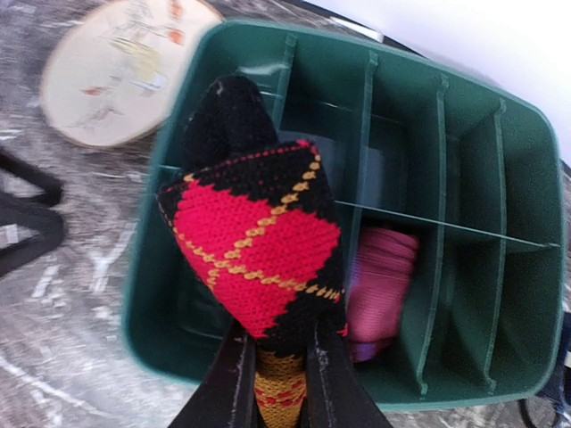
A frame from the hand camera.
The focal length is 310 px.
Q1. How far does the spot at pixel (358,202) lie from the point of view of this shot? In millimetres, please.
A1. 180 mm.

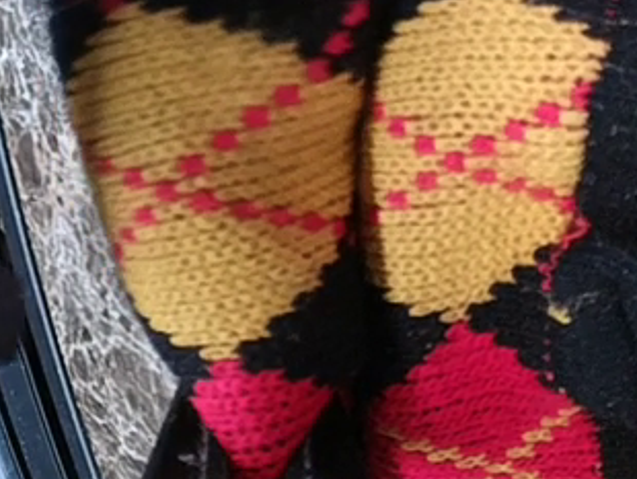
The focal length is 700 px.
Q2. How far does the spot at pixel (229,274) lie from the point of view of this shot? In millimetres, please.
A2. 66 mm.

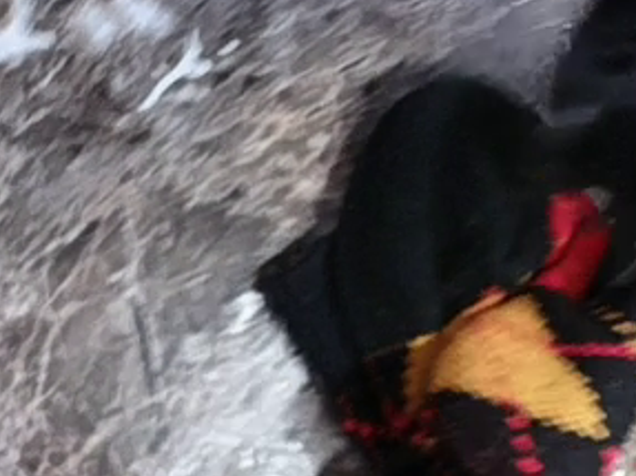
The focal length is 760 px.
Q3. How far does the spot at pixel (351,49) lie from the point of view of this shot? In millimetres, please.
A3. 158 mm.

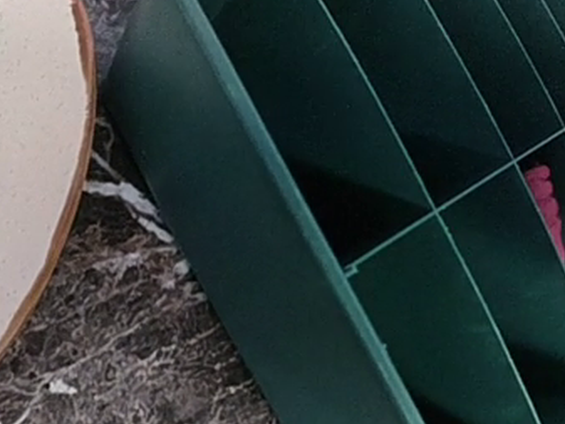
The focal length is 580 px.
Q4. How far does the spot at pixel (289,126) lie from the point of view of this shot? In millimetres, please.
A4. 213 mm.

